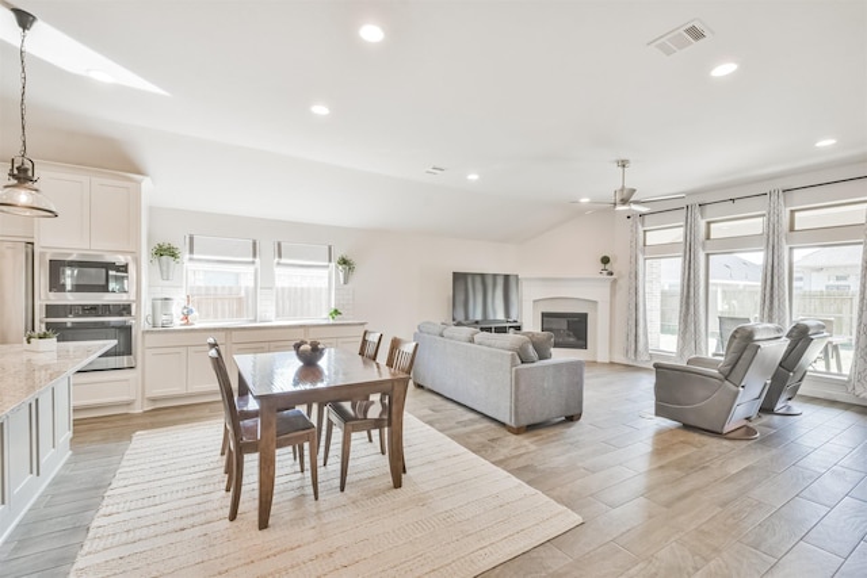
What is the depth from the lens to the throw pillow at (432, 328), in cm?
512.9
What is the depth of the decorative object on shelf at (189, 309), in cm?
490.2
